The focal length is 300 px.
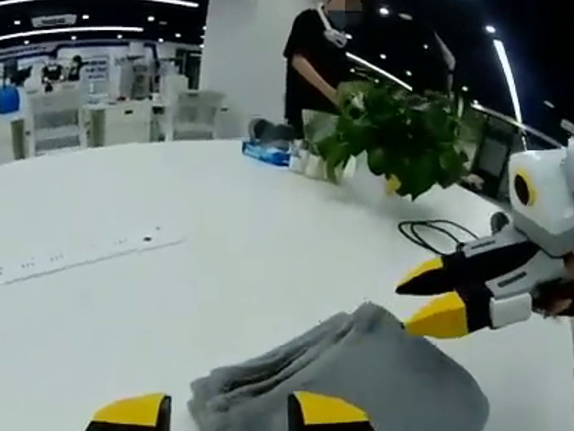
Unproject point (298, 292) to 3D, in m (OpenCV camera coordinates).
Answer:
(0.014, 0.086, 0.333)

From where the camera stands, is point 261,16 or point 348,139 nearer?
point 348,139

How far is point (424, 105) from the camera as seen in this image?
0.591 m

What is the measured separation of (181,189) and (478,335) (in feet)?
1.804

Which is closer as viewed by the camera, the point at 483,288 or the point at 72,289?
the point at 483,288

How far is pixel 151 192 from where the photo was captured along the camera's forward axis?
51.0 centimetres

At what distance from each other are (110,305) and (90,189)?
336 millimetres

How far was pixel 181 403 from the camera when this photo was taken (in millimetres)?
174

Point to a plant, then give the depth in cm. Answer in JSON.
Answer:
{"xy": [402, 132], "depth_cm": 59.0}

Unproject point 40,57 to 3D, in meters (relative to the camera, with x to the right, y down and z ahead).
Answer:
(-4.634, -3.448, 3.951)

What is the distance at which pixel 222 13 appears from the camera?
3.128m

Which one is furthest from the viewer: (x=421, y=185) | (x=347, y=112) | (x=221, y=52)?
(x=221, y=52)

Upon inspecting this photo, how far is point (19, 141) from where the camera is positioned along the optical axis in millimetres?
1713

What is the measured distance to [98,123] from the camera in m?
2.132

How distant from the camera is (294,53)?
1.445m

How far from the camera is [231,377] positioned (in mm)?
175

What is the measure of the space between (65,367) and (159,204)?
0.337m

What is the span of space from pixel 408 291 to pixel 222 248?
238mm
